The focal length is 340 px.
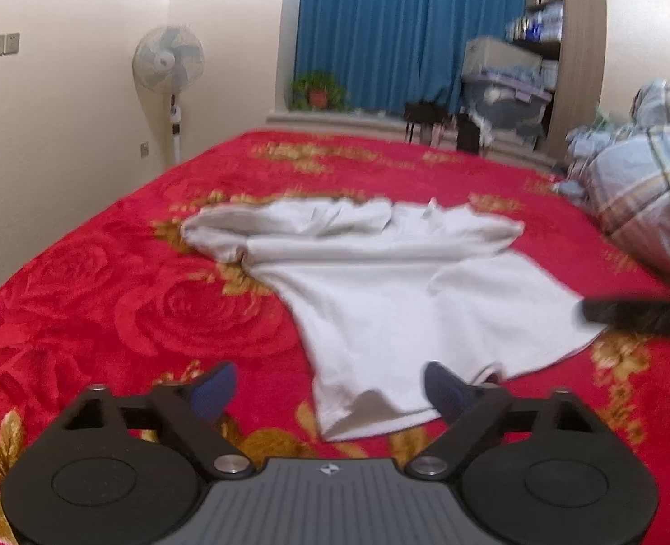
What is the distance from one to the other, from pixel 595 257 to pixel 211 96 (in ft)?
7.034

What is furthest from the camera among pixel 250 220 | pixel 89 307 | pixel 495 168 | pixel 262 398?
pixel 495 168

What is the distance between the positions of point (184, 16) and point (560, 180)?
243.2 cm

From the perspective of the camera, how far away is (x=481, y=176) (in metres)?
1.187

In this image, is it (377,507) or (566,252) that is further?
(566,252)

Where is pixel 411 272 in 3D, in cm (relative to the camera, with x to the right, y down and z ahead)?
(10.2, -0.1, 44.1)

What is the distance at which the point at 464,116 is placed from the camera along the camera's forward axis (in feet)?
6.467

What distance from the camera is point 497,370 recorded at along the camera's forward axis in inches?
10.52

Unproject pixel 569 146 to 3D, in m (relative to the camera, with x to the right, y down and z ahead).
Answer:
(1.208, -0.662, 1.337)

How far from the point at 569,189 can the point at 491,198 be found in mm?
634

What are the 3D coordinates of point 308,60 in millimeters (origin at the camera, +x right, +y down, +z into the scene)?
(-211, -1695, 2304)

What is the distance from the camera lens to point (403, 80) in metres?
2.333

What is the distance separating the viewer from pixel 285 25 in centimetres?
179.3

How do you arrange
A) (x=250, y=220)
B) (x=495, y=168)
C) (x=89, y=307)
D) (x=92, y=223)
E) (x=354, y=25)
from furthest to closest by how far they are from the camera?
(x=354, y=25), (x=495, y=168), (x=92, y=223), (x=250, y=220), (x=89, y=307)

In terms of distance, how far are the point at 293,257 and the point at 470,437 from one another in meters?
0.381

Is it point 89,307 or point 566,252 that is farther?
point 566,252

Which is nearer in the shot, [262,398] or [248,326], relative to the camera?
[262,398]

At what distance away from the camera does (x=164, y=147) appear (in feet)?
6.321

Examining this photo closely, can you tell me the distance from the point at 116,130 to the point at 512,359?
2.043m

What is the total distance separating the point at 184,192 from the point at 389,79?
2257 mm

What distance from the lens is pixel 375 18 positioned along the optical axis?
2.089 m

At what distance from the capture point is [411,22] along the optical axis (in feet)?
6.812

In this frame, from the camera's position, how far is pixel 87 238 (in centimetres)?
48.4
